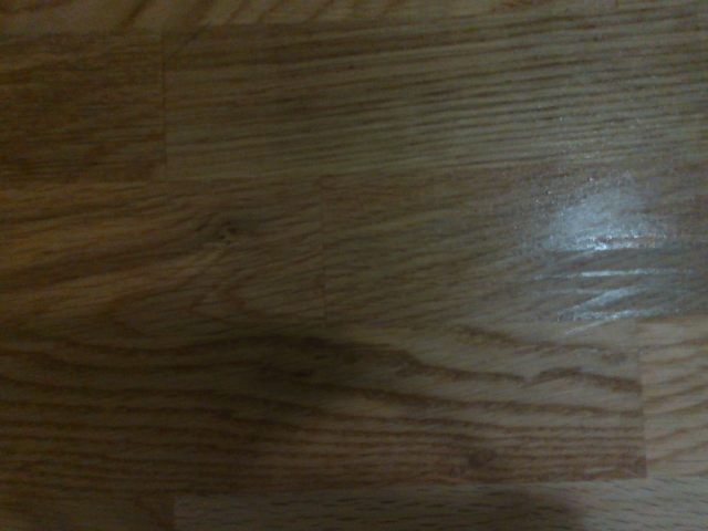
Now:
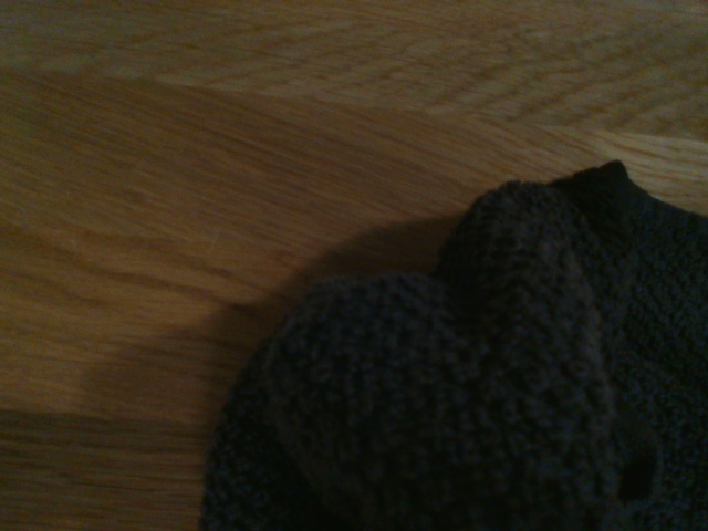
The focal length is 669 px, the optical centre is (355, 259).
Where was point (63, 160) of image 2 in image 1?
out of view
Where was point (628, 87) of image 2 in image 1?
out of view
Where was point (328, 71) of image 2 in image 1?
out of view
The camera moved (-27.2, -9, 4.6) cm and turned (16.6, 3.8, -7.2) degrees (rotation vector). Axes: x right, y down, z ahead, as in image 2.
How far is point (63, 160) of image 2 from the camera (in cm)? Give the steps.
Match in image 1: out of view, so can't triangulate
Depth ≈ 19.8 cm
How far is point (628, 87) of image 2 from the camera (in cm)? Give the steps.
Match in image 1: out of view, so can't triangulate
Depth ≈ 22.2 cm
